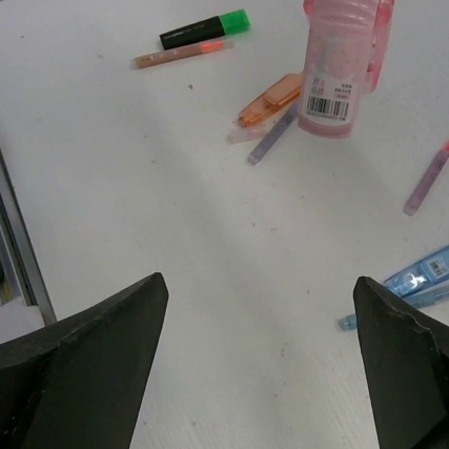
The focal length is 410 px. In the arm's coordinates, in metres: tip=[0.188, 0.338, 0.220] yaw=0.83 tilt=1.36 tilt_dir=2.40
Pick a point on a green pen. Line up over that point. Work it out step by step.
Green pen: at (232, 23)
Where the gripper would land: (270, 375)
Error right in the picture ~ -0.048 m
Error up in the picture ~ 0.391 m
Picture right, in the arm's axes = (cos(yaw), sin(yaw)) = (cos(0.83), sin(0.83)) = (0.675, 0.738)
Picture up, in the arm's axes = (-sin(yaw), cos(yaw)) = (-0.738, 0.675)
Move = error right * picture right + error up * picture up = -0.048 * (0.675, 0.738) + 0.391 * (-0.738, 0.675) = (-0.321, 0.229) m
Goal = tip + move = (0.188, 0.338) + (-0.321, 0.229) = (-0.133, 0.567) m
Distance to move = sqrt((-0.321)**2 + 0.229**2) = 0.394 m
Lined up to begin with (within 0.02 m)? 0.394 >= 0.02, so no
